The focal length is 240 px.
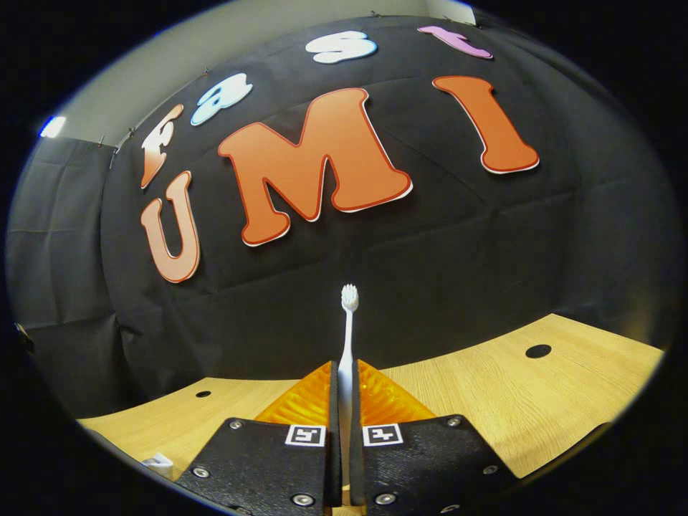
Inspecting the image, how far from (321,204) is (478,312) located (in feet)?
1.377

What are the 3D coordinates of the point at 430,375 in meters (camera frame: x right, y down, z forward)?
(0.185, 0.280, 0.405)

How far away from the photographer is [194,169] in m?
0.457

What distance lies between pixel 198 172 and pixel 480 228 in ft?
2.153

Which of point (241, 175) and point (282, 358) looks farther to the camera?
point (282, 358)

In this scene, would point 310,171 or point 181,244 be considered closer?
point 310,171

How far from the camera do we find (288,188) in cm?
43.0

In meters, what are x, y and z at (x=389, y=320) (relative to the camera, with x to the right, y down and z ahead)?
(0.097, 0.150, 0.466)

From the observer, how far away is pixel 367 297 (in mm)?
461

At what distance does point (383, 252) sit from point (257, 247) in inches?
10.40

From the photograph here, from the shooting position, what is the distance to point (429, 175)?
1.265 feet

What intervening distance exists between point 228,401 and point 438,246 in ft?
2.179

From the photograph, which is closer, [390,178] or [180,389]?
[390,178]

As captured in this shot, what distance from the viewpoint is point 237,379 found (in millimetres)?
587

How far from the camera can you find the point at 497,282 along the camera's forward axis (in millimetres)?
409

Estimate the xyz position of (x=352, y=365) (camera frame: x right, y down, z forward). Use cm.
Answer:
(0.5, 7.6, 13.1)

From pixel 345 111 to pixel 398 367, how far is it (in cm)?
65.2

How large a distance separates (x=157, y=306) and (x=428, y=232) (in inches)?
33.14

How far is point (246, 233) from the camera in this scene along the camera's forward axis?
1.530ft

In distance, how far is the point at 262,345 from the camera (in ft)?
1.743

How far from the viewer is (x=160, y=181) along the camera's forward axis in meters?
0.489
